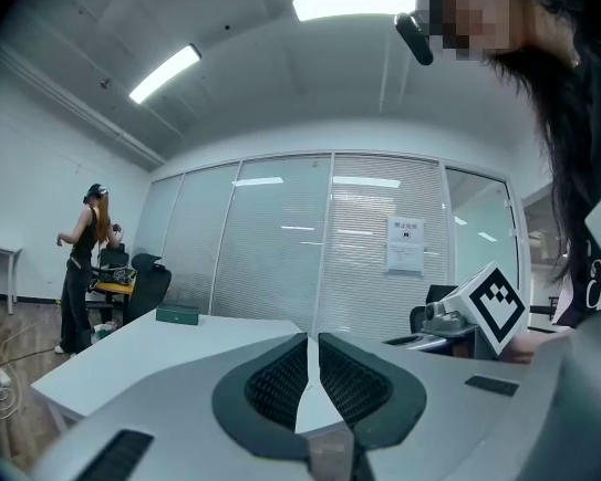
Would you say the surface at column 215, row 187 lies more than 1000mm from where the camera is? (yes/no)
yes
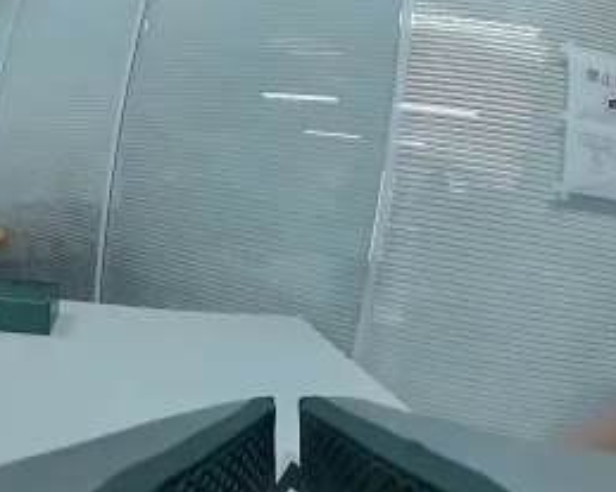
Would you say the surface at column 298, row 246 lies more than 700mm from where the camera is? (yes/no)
yes
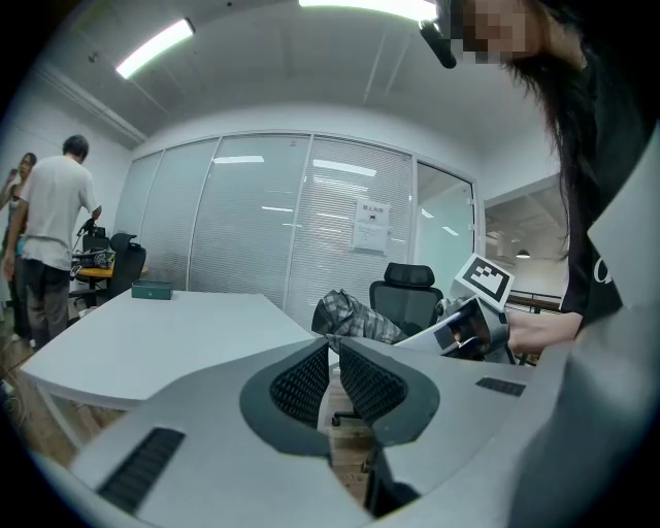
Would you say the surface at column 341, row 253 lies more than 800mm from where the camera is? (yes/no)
yes
